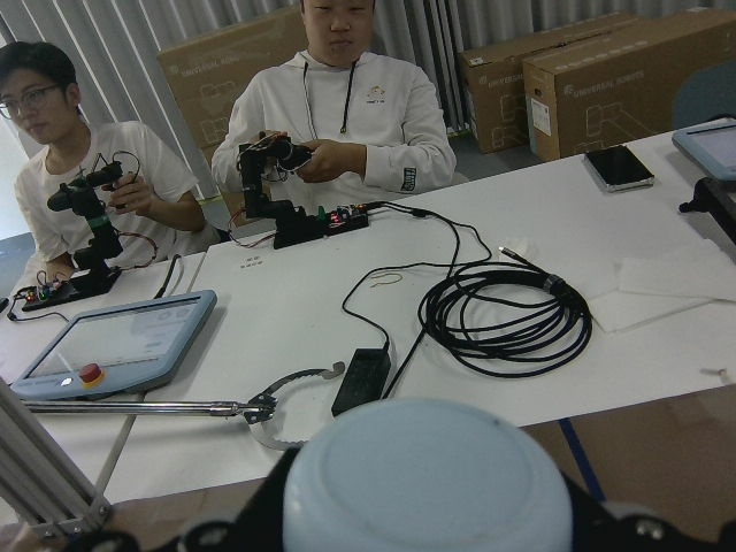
I'd like the distance from the camera to point (x=169, y=215).
A. 2.3 metres
B. 1.4 metres
C. 3.8 metres
Answer: B
How far back from the lens is point (x=294, y=361)?
A. 0.8 metres
B. 0.5 metres
C. 0.4 metres
D. 0.2 metres
Answer: A
camera to point (x=54, y=133) distance pls
A. 1.3 metres
B. 0.4 metres
C. 0.2 metres
D. 0.7 metres
Answer: A
How much farther away does point (x=650, y=43) sit than point (x=135, y=228)?
A. 0.5 metres
B. 1.8 metres
C. 0.9 metres
Answer: C
